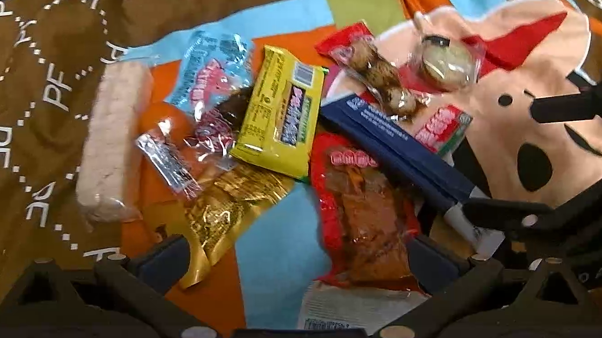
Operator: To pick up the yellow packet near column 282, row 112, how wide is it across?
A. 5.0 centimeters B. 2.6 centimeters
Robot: A. 5.0 centimeters
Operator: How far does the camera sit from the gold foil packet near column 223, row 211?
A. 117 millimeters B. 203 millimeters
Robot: B. 203 millimeters
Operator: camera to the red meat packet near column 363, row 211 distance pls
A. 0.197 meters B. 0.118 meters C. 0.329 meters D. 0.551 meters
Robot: A. 0.197 meters
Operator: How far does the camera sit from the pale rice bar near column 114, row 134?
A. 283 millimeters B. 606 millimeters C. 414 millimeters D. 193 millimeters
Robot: D. 193 millimeters
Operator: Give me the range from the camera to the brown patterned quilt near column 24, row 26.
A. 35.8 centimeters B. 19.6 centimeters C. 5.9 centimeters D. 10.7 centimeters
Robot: B. 19.6 centimeters
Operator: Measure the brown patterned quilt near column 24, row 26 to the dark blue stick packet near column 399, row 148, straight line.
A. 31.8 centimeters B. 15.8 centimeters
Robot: A. 31.8 centimeters
